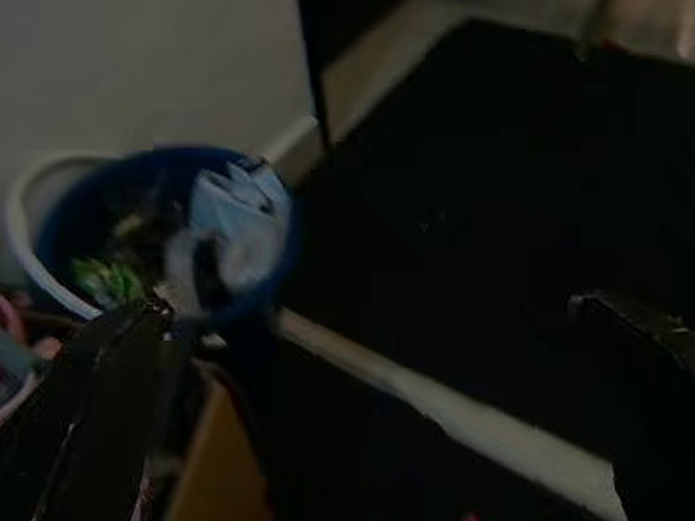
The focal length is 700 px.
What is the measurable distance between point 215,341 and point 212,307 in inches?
2.51

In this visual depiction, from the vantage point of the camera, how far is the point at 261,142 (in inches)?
45.26

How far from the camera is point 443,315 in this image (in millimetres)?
1013

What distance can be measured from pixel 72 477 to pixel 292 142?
1.148m

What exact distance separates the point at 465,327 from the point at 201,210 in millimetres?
403

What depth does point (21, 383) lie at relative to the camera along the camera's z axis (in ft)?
2.010

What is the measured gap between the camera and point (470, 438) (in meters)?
0.890

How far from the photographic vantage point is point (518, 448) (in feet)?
2.867

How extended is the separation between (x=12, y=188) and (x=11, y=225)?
0.062 m

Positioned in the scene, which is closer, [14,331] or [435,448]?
[14,331]

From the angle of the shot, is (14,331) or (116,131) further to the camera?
(116,131)

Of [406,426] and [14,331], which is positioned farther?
[406,426]

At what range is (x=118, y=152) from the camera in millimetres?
904

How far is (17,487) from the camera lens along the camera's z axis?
69 millimetres

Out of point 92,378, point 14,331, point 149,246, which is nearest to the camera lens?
point 92,378

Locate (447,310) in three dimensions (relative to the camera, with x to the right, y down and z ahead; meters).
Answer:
(0.143, 0.070, 1.016)

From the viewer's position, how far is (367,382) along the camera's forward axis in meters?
0.953

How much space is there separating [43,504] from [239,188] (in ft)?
2.630

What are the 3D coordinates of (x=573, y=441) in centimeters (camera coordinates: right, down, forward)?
(27.4, 21.9, 87.1)

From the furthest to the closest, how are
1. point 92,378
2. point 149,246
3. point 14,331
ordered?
point 149,246 > point 14,331 > point 92,378

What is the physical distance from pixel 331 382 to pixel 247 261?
246 mm

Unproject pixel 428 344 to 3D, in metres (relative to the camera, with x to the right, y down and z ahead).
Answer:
(0.112, 0.115, 0.982)

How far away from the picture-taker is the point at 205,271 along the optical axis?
78.9 centimetres
